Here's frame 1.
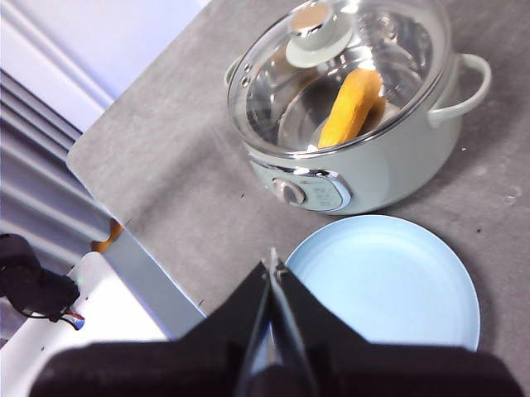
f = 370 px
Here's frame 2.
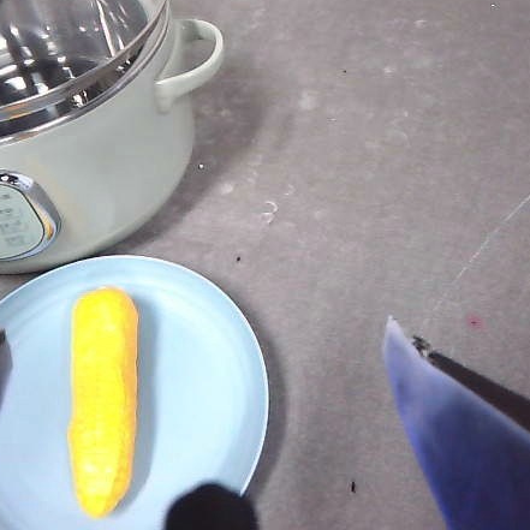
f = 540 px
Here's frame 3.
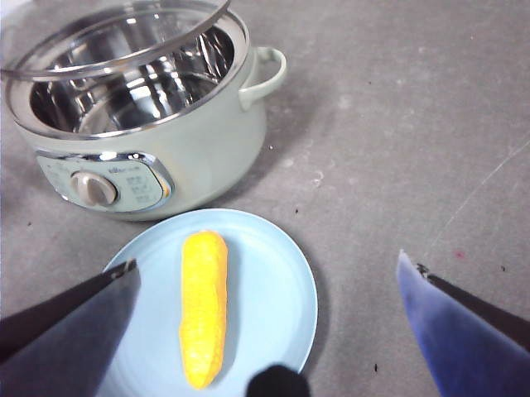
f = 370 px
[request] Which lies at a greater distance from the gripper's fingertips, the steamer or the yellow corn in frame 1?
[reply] the yellow corn
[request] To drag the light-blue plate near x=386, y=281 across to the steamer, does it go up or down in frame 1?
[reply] up
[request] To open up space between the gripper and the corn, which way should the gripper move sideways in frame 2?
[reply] right
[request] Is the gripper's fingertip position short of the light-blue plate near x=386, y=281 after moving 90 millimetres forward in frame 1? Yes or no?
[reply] yes
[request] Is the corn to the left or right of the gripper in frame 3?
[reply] left
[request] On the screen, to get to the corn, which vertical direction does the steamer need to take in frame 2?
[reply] down
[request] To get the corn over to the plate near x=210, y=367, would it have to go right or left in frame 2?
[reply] right
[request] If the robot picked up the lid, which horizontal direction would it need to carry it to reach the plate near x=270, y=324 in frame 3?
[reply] right
